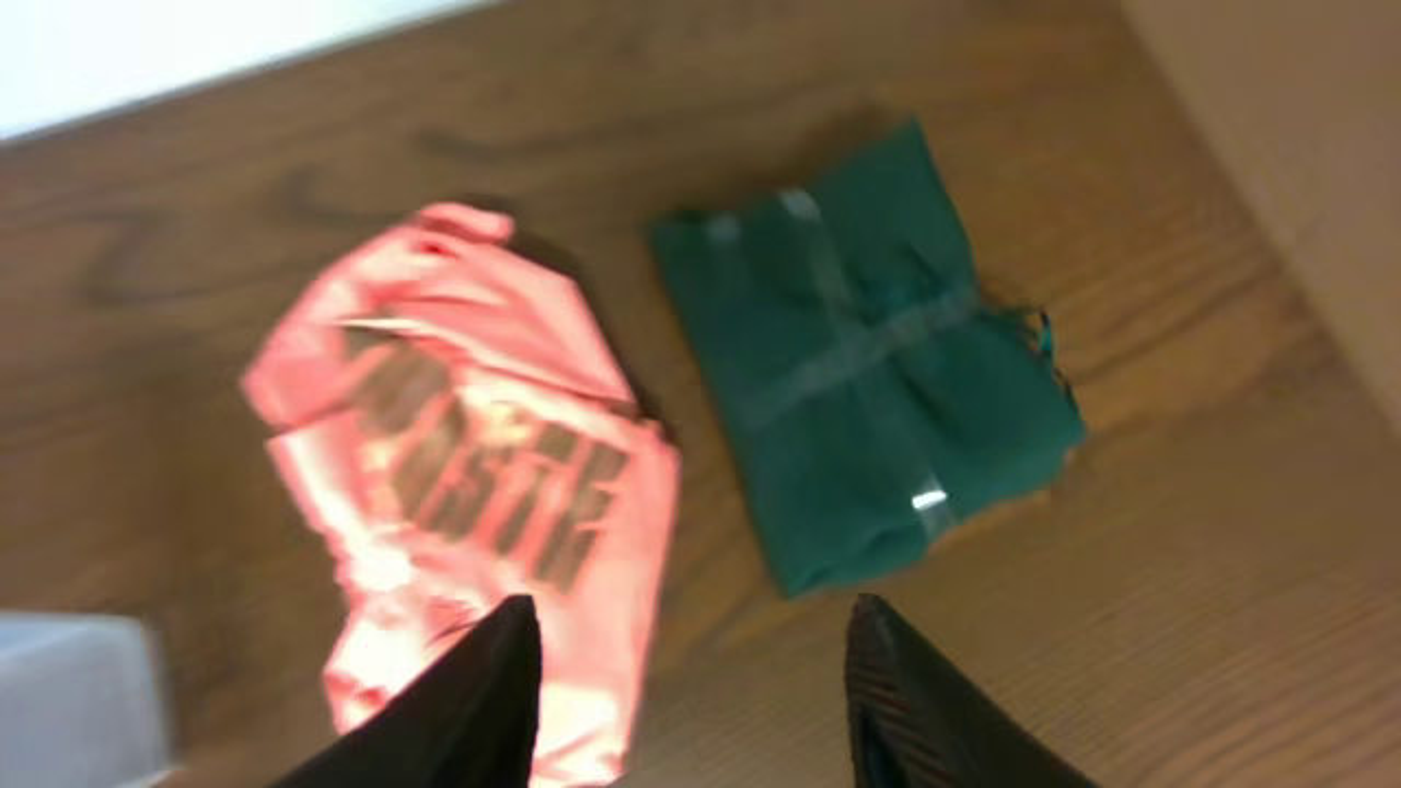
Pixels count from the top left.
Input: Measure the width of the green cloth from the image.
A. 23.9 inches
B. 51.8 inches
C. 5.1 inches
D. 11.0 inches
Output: C. 5.1 inches
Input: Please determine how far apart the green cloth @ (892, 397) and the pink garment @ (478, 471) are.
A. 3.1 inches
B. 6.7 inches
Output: B. 6.7 inches
